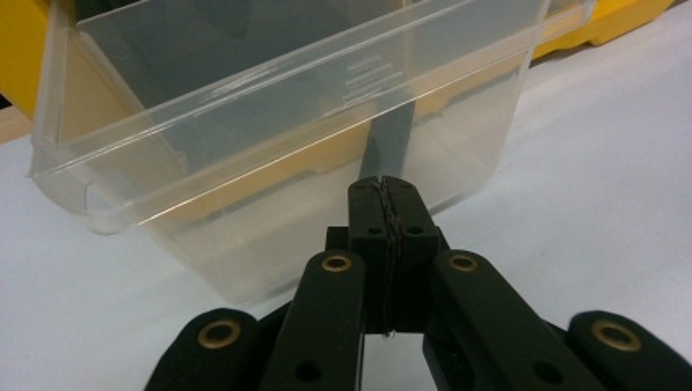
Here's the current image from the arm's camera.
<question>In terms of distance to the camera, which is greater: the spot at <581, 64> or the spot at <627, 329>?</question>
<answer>The spot at <581, 64></answer>
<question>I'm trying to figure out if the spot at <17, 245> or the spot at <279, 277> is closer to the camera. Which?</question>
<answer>The spot at <279, 277></answer>
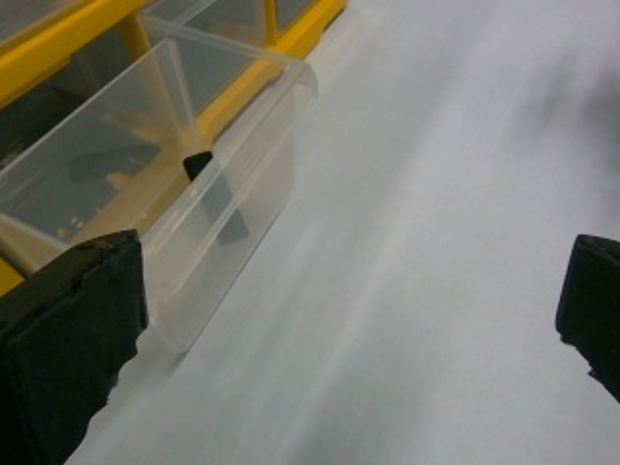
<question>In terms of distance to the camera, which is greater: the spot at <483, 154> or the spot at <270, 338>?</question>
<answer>The spot at <483, 154></answer>
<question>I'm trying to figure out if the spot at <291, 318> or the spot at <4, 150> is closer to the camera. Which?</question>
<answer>The spot at <4, 150></answer>
